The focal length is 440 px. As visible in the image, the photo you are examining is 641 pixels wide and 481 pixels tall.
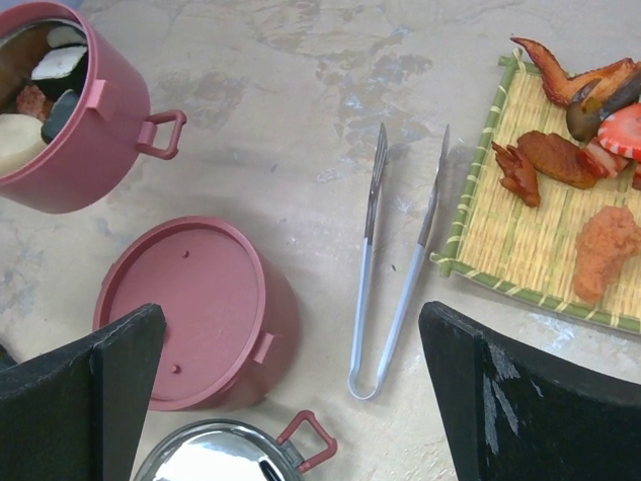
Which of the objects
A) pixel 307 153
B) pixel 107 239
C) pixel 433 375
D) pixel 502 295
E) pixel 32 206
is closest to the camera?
pixel 433 375

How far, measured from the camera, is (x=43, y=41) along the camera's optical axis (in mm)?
337

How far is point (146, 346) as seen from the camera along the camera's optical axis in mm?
125

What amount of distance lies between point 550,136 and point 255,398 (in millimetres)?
321

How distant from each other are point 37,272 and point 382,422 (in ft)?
1.404

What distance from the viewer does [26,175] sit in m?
0.275

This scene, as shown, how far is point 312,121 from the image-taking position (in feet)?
1.551

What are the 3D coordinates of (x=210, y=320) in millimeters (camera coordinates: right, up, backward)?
(-80, -58, -314)

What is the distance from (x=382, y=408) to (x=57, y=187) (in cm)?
29.0

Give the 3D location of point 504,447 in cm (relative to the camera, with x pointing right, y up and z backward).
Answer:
(3.7, -4.2, -9.0)

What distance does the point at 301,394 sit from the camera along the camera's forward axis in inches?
14.33

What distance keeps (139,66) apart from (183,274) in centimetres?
40.2

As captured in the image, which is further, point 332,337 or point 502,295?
point 332,337

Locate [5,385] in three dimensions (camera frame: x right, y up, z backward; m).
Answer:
(-0.057, -0.026, -0.076)

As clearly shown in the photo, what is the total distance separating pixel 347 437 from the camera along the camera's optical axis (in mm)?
341

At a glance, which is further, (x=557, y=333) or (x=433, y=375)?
(x=557, y=333)

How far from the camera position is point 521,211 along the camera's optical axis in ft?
1.204

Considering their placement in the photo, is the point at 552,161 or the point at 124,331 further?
the point at 552,161

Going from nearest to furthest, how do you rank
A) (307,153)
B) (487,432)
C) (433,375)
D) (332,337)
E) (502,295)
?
(487,432)
(433,375)
(502,295)
(332,337)
(307,153)

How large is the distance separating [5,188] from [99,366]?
258mm

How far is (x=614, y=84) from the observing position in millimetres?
364

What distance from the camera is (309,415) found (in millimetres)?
330

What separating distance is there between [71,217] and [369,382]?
1.337 feet
